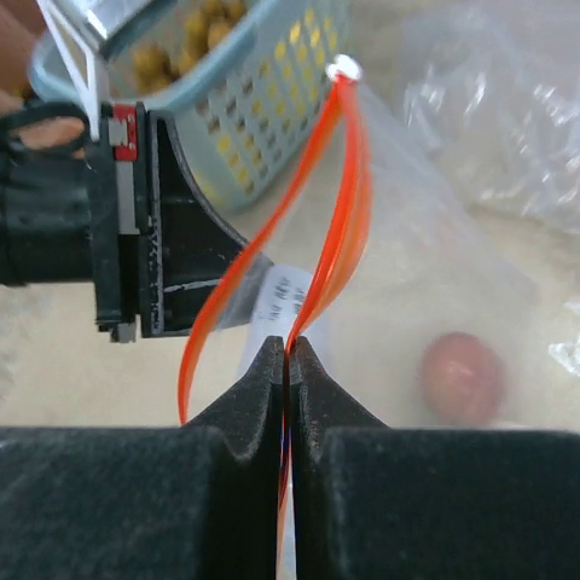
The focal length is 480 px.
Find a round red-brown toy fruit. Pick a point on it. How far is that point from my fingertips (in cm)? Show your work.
Where the fingertips would meet: at (287, 347), depth ≈ 15.0 cm
Round red-brown toy fruit: at (460, 371), depth ≈ 37.1 cm
Ahead = object depth − fingertip depth = 37.1 − 15.0 = 22.1 cm
Right of the fingertips ≈ 13.4 cm
Down from the fingertips ≈ 4.3 cm
Distance = √(ahead² + right² + down²) = √(22.1² + 13.4² + 4.3²) = 26.2 cm
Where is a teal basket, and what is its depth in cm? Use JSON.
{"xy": [247, 105], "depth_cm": 39.7}
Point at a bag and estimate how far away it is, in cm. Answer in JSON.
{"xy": [533, 99], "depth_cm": 39.4}
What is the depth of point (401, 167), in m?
0.45
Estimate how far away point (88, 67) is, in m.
0.17
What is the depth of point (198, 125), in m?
0.37
